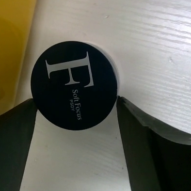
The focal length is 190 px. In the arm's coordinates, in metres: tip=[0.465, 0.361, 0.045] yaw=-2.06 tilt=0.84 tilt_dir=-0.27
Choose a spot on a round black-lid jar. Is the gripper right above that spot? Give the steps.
Round black-lid jar: at (75, 87)
Where the gripper would land: (76, 101)
Gap right in the picture ≈ 0.004 m
Gap up in the picture ≈ 0.014 m
Picture right, in the arm's axes = (cos(yaw), sin(yaw)) = (cos(-2.06), sin(-2.06)) = (-0.470, -0.883)
Picture up, in the arm's axes = (-sin(yaw), cos(yaw)) = (0.883, -0.470)
Move = gap right · picture right + gap up · picture up = 0.004 · (-0.470, -0.883) + 0.014 · (0.883, -0.470) = (0.010, -0.010) m
Target = tip + move = (0.465, 0.361) + (0.010, -0.010) = (0.475, 0.351) m
Length of the move = √(0.010² + (-0.010)²) = 0.014 m
Lined up (within 0.02 m)? 0.014 < 0.02, so yes
